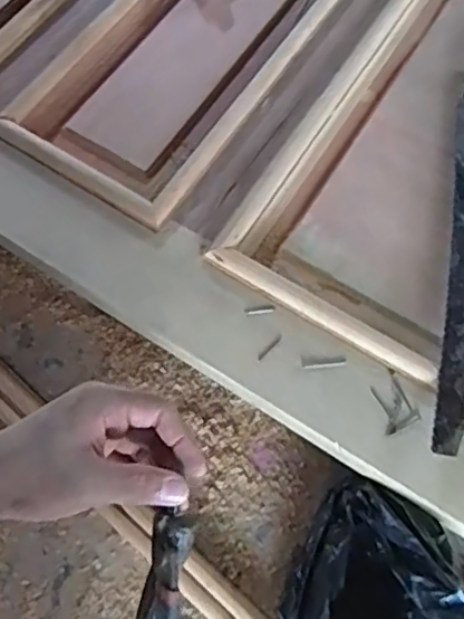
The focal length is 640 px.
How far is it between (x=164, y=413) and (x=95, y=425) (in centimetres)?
4.7

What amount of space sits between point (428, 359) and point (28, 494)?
0.37m

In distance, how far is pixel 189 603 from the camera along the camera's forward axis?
594mm

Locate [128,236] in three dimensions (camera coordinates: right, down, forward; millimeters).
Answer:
(-103, -73, 636)

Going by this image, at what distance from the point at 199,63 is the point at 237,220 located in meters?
0.24

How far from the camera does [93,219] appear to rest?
64.4 cm

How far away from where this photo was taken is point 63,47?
727mm

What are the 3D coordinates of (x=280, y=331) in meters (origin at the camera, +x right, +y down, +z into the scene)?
(0.045, 0.020, 0.601)

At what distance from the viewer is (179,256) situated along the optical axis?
2.055ft

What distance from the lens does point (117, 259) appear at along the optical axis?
2.069 ft

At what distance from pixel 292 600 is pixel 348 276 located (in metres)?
0.30

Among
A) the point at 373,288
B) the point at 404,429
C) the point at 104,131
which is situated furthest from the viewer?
the point at 104,131

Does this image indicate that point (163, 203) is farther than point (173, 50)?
No

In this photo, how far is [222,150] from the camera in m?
0.68

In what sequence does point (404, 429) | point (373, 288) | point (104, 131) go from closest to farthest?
1. point (404, 429)
2. point (373, 288)
3. point (104, 131)

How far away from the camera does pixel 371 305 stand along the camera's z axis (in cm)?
62.2

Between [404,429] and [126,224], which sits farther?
[126,224]

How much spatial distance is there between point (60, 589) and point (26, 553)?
0.151 feet

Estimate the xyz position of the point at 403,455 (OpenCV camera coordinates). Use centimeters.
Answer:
(14.7, 12.4, 56.3)

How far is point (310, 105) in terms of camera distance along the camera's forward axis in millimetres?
707

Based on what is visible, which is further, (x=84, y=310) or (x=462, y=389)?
(x=84, y=310)

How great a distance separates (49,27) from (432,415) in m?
0.60

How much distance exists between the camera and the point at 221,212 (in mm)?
654
